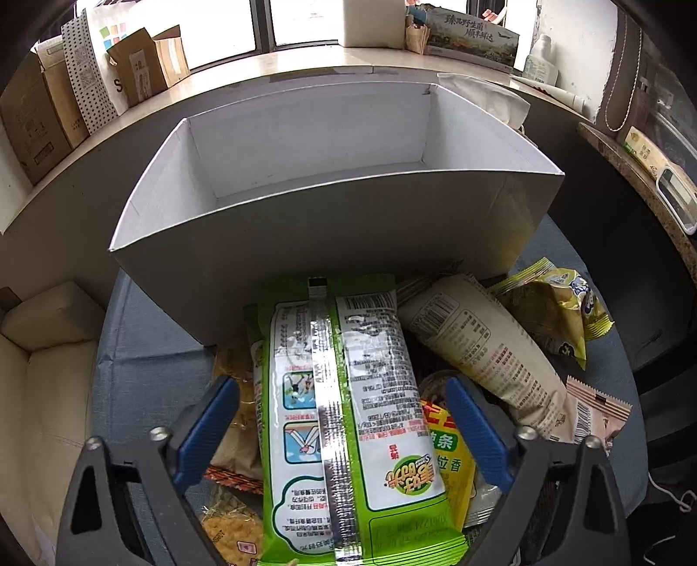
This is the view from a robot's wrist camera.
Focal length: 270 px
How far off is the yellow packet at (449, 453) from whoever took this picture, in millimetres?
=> 105 mm
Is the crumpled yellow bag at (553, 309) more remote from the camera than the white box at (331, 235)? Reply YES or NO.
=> YES
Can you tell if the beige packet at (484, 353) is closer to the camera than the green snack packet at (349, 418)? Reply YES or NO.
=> NO
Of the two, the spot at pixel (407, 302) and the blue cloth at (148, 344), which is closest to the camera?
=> the spot at pixel (407, 302)
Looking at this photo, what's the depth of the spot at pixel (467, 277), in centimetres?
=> 16.1 cm
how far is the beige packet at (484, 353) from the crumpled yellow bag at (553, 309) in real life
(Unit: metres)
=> 0.087 m
